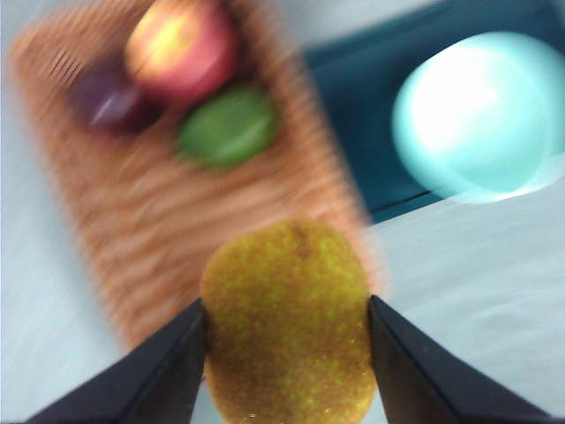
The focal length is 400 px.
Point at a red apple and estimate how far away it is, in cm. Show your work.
Position in the image: (181, 49)
Edges: (125, 53), (237, 53)
Apparent size = 237 − 125 = 112 px
True size ≈ 8.2 cm
Depth = focal length × true size / apparent size = 400 × 8.2 / 112 = 29.3 cm
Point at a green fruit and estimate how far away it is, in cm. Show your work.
Position in the image: (232, 127)
Edges: (181, 156), (272, 106)
Apparent size = √((272 − 181)² + (156 − 106)²) = 104 px
True size ≈ 8.1 cm
Depth = focal length × true size / apparent size = 400 × 8.1 / 104 = 31.2 cm
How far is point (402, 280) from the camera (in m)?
0.358
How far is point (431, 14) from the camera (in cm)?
36.3
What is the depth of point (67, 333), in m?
0.362
